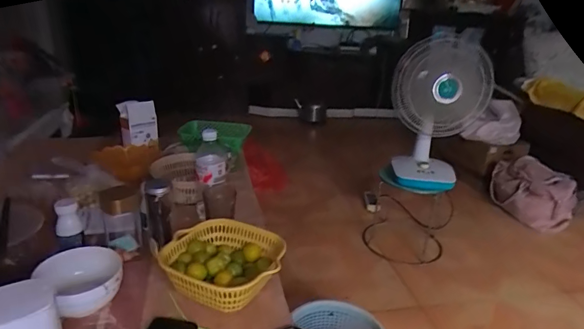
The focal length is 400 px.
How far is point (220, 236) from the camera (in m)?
0.696
